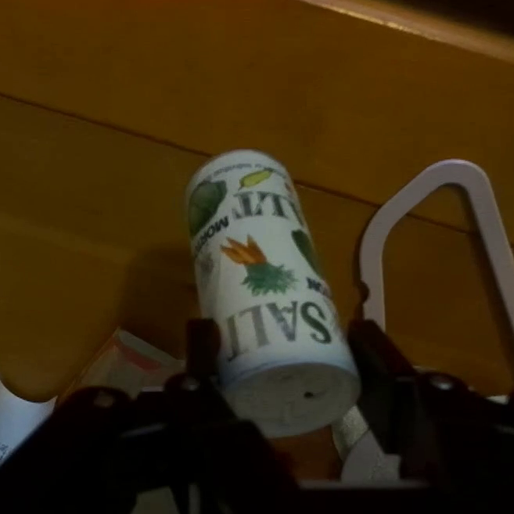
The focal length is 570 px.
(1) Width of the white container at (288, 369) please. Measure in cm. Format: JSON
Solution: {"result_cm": 3.7}
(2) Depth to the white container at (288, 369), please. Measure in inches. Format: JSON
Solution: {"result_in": 5.9}
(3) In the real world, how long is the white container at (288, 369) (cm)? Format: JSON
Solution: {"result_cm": 9.8}
